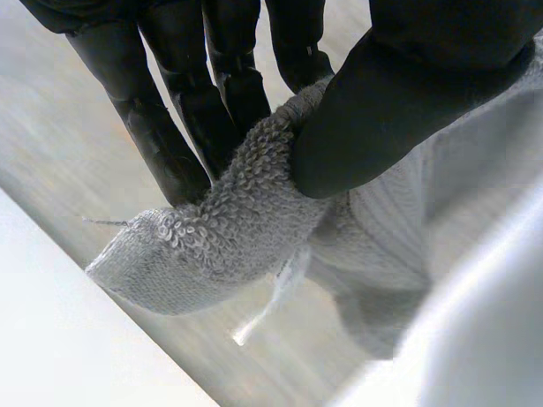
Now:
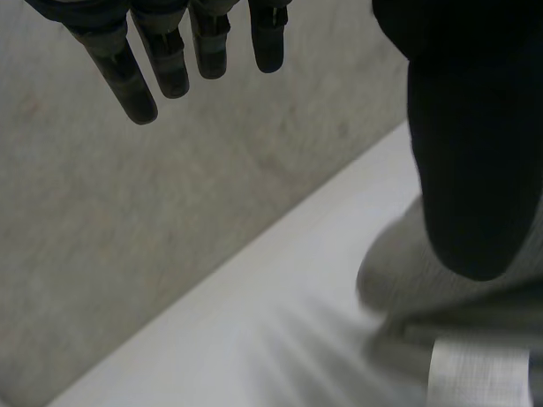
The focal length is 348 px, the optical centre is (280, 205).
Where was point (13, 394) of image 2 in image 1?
out of view
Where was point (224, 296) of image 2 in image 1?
[477, 328]
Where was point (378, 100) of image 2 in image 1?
out of view
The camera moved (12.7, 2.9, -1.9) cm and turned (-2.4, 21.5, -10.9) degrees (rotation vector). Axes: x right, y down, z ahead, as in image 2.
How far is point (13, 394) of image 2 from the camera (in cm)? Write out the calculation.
In image 1: out of view, so can't triangulate
Depth by eye ~ 56.0 cm
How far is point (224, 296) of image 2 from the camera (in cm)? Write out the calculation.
In image 1: (477, 328)
Lens distortion: small
With the camera's turn undone = (477, 328) rotated by (2.4, -21.5, 10.9) degrees = (307, 318)
Parallax in x = 307 - 224 = 83 px
Pixels from centre = 307 - 280 = 27 px
Depth = (focal length * move right - pixels from centre * move ahead) / parallax = (348 * 12.7 - 27 * (-1.9)) / 83 = (4419.6 - (-51.3)) / 83 = 4470.9 / 83 = 53.9 cm
